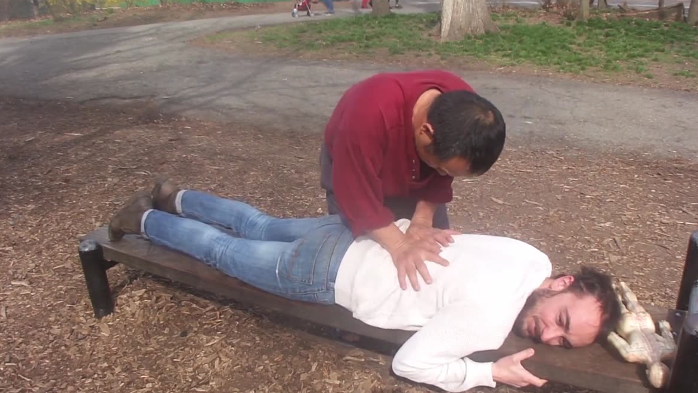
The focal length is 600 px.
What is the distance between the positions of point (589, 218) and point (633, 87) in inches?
188

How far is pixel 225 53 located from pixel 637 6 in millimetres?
15465

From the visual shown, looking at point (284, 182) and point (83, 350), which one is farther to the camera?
point (284, 182)

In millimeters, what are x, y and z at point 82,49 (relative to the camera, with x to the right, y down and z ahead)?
(-5199, -2873, 11810)

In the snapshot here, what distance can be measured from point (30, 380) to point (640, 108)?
6.69 m

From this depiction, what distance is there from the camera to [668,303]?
10.3ft

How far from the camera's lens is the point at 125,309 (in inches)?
124

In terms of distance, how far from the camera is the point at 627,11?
1509 cm

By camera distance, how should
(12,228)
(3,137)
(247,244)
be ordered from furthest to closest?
(3,137)
(12,228)
(247,244)

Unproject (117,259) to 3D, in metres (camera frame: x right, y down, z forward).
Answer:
(-1.14, 0.31, 2.97)

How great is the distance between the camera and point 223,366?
2735mm

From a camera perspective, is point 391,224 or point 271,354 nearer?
point 391,224

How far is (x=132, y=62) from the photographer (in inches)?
398

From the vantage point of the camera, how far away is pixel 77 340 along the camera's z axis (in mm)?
2929

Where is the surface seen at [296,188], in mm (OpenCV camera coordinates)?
(-409, -65, 4699)

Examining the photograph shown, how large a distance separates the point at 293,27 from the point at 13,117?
320 inches

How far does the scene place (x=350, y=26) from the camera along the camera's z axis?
13.6 meters

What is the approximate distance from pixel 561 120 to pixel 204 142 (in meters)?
3.77

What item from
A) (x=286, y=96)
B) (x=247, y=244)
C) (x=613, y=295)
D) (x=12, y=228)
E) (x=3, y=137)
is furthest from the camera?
(x=286, y=96)

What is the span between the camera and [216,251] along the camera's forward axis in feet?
8.94

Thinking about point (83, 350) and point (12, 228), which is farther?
point (12, 228)

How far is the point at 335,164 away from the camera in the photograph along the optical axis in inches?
90.8

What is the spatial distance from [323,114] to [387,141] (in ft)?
15.2
